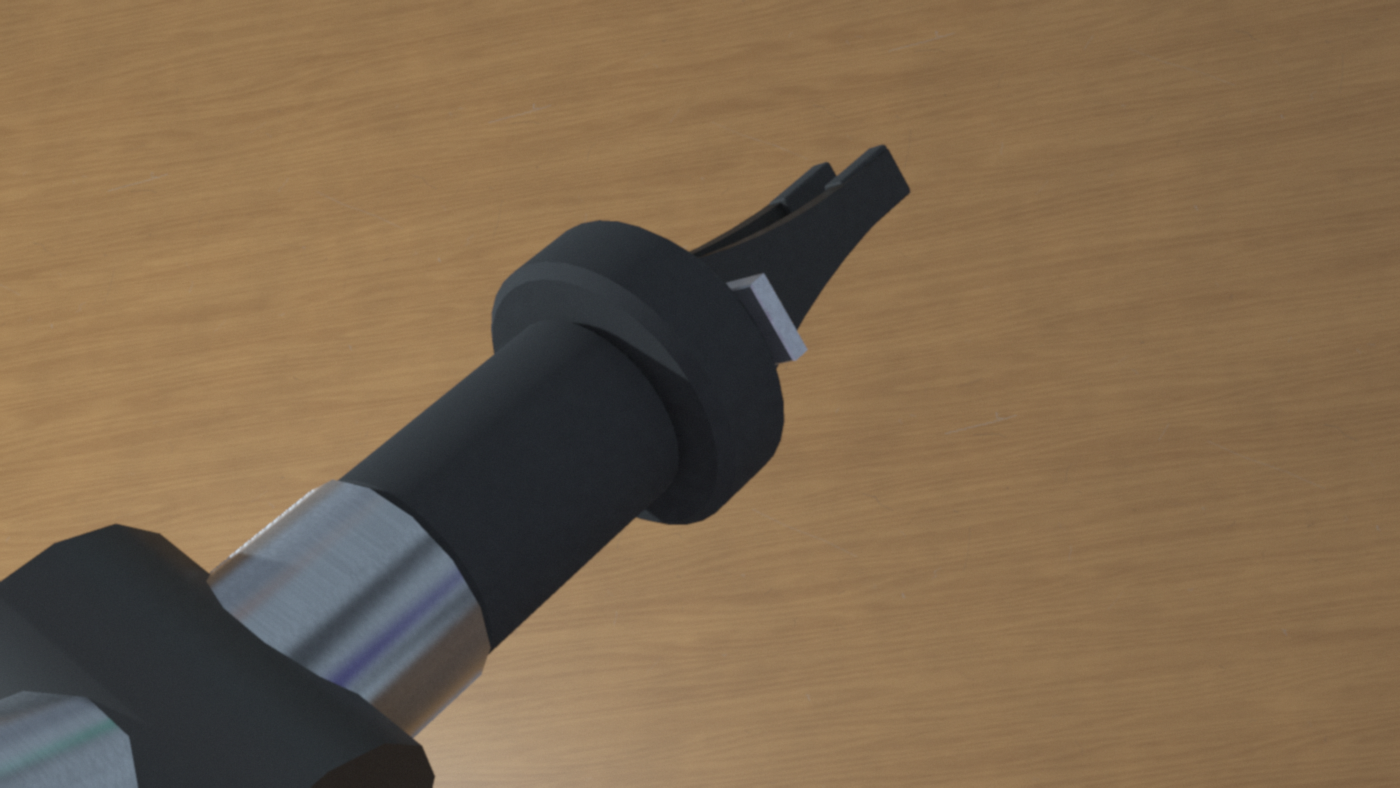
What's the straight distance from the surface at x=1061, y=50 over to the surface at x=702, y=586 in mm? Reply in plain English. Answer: The estimated distance from the surface at x=702, y=586 to the surface at x=1061, y=50 is 487 mm.
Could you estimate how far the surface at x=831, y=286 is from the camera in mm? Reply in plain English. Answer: The surface at x=831, y=286 appears at a camera distance of 1522 mm.
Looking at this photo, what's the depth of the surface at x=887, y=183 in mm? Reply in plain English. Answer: The surface at x=887, y=183 appears at a camera distance of 585 mm.
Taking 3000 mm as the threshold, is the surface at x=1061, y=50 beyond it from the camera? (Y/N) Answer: N
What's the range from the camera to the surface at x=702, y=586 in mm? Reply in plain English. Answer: Judging by eye, the surface at x=702, y=586 is 1453 mm from the camera.
